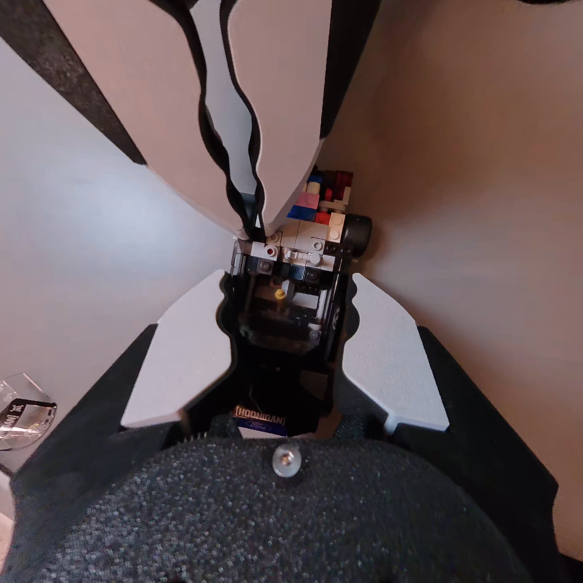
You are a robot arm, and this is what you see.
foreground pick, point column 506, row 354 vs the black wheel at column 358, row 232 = the black wheel at column 358, row 232
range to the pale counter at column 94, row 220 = 16.3 cm
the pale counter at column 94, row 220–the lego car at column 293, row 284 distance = 14.0 cm
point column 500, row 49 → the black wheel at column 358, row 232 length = 14.5 cm
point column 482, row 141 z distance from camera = 15.2 cm
